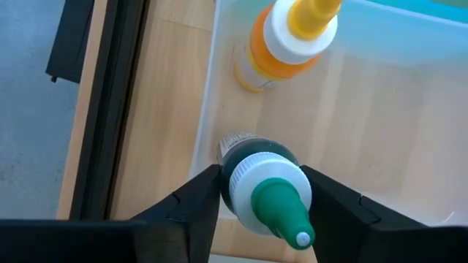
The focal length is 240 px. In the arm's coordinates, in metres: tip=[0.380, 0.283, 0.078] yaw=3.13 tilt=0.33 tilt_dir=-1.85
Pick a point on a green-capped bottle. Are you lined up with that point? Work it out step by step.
Green-capped bottle: at (267, 193)
Going straight down, the gripper lands at: (258, 175)
Error right in the picture: about -0.003 m
Error up in the picture: about 0.002 m
Picture right, in the arm's axes = (cos(yaw), sin(yaw)) = (cos(3.13), sin(3.13)) = (-1.000, 0.012)
Picture up, in the arm's axes = (-sin(yaw), cos(yaw)) = (-0.012, -1.000)
Move = error right * picture right + error up * picture up = -0.003 * (-1.000, 0.012) + 0.002 * (-0.012, -1.000) = (0.003, -0.002) m
Goal = tip + move = (0.380, 0.283) + (0.003, -0.002) = (0.383, 0.281) m
Length of the move = sqrt(0.003^2 + (-0.002)^2) = 0.004 m
Lined up (within 0.02 m)? 0.004 < 0.02, so yes
